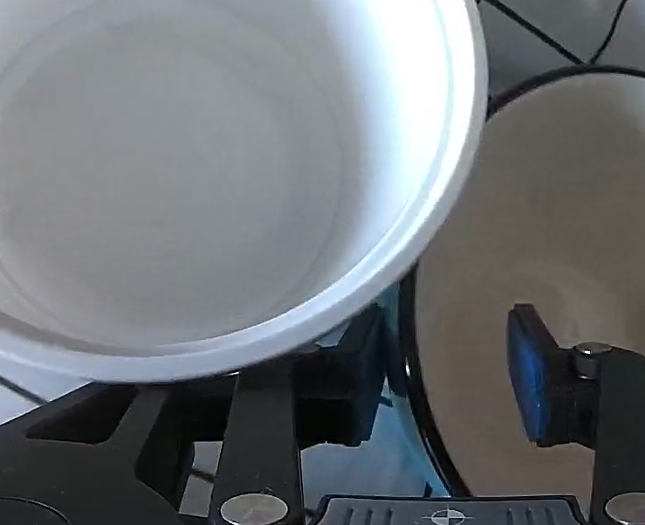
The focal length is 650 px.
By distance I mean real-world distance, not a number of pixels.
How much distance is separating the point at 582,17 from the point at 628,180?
0.051 metres

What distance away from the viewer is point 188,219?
0.165 meters

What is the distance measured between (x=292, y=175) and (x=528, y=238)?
0.213 feet

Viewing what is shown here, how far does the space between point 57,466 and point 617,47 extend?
187 millimetres

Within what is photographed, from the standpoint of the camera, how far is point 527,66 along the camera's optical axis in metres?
0.185

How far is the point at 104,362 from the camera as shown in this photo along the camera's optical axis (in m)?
0.088

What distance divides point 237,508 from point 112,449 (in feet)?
0.062

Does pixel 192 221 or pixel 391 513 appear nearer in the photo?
pixel 391 513

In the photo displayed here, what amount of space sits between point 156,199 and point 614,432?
0.125m

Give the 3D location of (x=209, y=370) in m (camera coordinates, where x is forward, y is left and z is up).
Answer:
(0.093, 0.016, -0.016)

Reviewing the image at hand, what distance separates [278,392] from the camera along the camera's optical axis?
0.292 ft

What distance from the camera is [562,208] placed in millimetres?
167

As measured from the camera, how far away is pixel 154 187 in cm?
16.5

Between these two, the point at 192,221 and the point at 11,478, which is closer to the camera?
the point at 11,478

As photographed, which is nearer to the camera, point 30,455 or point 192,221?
point 30,455

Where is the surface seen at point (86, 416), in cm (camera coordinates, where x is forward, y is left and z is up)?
(8.4, 3.3, -2.1)

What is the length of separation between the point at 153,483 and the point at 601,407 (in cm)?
5.7

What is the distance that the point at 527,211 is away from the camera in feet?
0.538

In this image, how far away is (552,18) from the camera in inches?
6.83

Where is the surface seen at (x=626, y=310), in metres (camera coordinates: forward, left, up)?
(0.175, -0.087, -0.016)

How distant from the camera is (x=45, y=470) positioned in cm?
7.0
